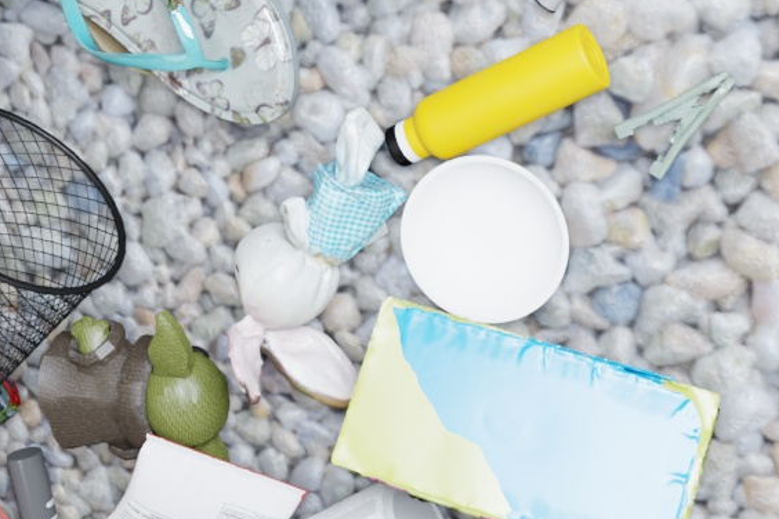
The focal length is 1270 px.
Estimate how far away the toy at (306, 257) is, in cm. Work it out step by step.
Edge pixels: (368, 111), (292, 386)
Actual size ~ 19.4 cm
Size in pixels = sqrt((368 - 292)**2 + (386 - 111)**2) = 285 px
Distance = focal length * actual size / size in pixels = 1270 * 19.4 / 285 = 86.4 cm
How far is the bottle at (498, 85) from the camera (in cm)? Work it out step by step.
Edge pixels: (390, 153), (603, 51)
Actual size ~ 14.9 cm
Size in pixels = sqrt((603 - 390)**2 + (153 - 51)**2) = 236 px
Distance = focal length * actual size / size in pixels = 1270 * 14.9 / 236 = 80.2 cm
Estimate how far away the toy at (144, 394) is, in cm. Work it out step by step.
Edge pixels: (37, 388), (229, 388)
Actual size ~ 14.5 cm
Size in pixels = 229 - 37 = 192 px
Distance = focal length * actual size / size in pixels = 1270 * 14.5 / 192 = 95.9 cm
